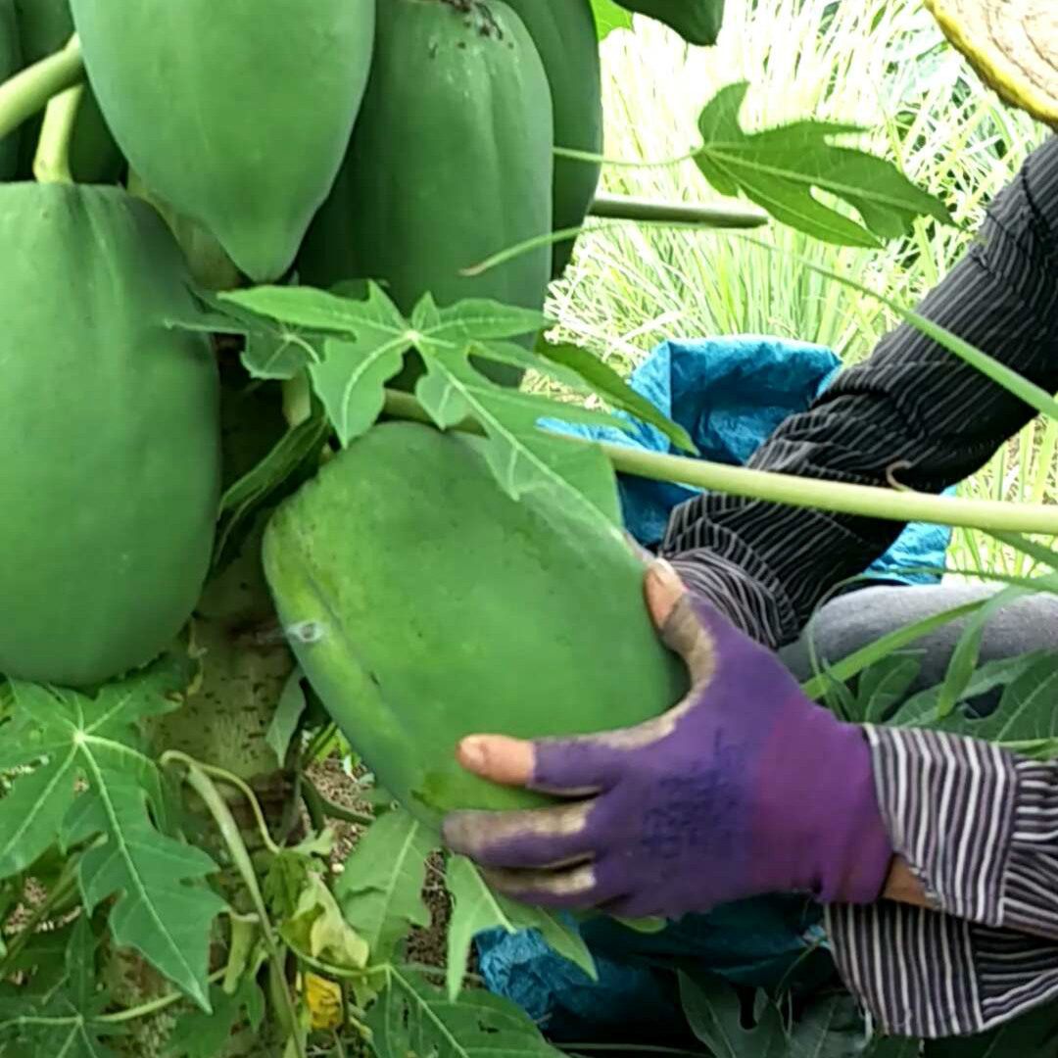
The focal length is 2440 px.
Q1. Planning a pinch grasp on the papaya stem at (676, 212): how wide is it?
A1. roughly 0.010 metres

Q2. whats closer to the camera the papaya stem at (676, 212) or the large green papaya fruit at (457, 612)
A2. The large green papaya fruit is closer to the camera.

Q3. Figure out the length of the papaya leaf lobe at (808, 170).
A3. Estimated 0.128 metres.

Q4. I'd like the distance from the camera to the papaya leaf lobe at (808, 170).
A4. It's 1.149 metres away.

